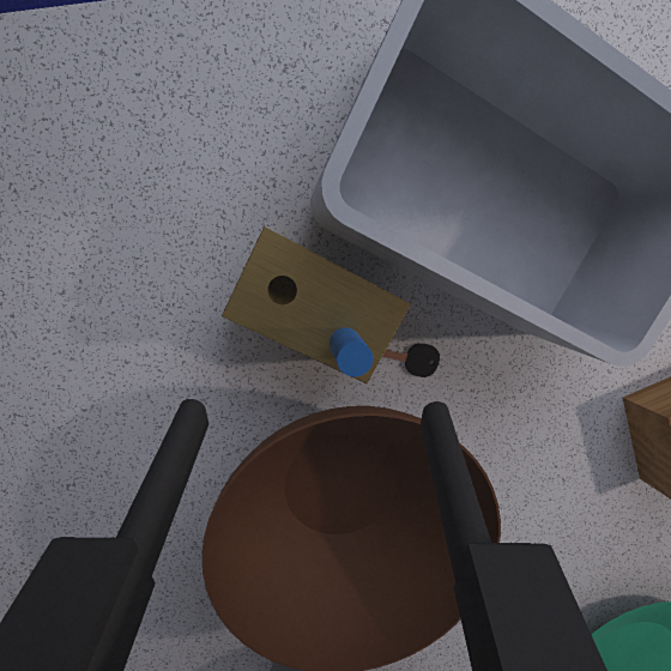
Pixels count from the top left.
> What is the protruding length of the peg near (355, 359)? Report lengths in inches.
about 1.3in
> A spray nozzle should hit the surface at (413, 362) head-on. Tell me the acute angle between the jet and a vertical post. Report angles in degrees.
about 1 deg
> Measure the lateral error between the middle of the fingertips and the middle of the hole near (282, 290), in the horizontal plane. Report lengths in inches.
about 1.4in
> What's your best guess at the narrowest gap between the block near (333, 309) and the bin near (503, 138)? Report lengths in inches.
about 0.7in
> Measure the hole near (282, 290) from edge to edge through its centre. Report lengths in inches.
about 0.6in
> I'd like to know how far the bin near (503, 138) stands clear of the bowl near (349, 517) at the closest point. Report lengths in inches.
about 2.9in
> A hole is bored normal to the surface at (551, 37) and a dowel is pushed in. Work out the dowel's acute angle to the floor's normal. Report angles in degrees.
about 90 deg
